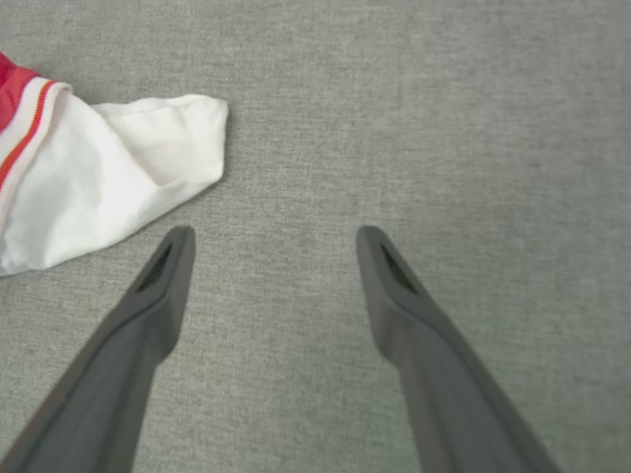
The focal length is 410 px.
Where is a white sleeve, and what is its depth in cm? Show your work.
Position in the image: (127, 159)
Edges: (19, 183), (205, 188)
Size in the image = √((205 − 19)² + (188 − 183)²) = 186 px
Physical size ≈ 7.1 cm
Distance from the camera = focal length × physical size / size in the image = 410 × 7.1 / 186 = 15.7 cm
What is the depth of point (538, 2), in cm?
15.0
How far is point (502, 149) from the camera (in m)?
0.140
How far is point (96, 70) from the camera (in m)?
0.184
